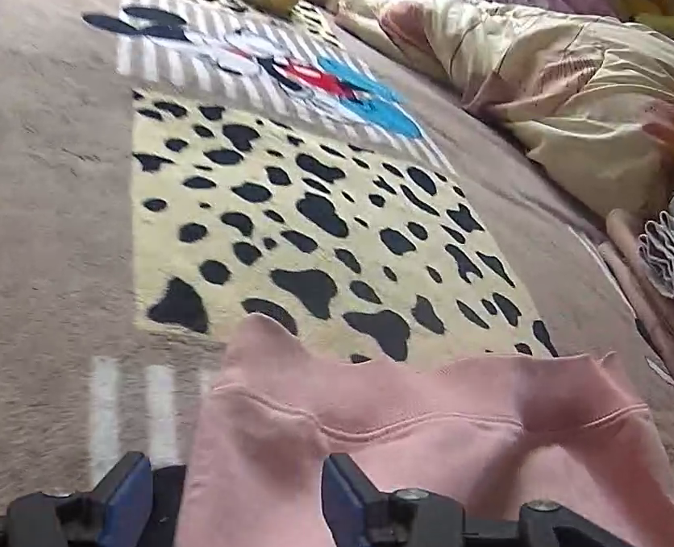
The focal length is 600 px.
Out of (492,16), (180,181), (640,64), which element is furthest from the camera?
(492,16)

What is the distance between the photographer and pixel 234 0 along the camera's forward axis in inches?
30.71

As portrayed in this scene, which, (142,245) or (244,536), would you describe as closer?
(244,536)

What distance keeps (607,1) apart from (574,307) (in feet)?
4.11

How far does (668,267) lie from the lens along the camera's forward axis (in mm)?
520

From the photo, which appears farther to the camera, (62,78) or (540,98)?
(540,98)

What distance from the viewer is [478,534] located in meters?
0.10

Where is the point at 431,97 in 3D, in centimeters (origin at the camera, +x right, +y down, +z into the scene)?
(13.5, -24.1, 79.9)

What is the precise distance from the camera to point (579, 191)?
697 millimetres

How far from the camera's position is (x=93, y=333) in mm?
241

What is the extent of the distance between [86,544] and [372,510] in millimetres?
53

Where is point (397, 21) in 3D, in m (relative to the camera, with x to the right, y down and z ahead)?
(0.107, -0.399, 0.894)

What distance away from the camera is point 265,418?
0.23 metres

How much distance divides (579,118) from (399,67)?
29.1 cm

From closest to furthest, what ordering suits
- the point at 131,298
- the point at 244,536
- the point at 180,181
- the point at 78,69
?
the point at 244,536 → the point at 131,298 → the point at 180,181 → the point at 78,69

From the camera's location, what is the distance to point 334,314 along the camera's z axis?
32.5 centimetres

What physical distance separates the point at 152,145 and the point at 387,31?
634mm

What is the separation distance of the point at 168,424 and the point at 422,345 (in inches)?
6.48

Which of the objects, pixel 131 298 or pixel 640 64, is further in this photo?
pixel 640 64

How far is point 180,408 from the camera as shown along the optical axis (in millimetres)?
232

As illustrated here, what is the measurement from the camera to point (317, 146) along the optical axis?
1.609ft

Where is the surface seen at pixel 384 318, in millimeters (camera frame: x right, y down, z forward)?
(28, 25, 343)

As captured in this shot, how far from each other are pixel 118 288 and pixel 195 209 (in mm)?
91
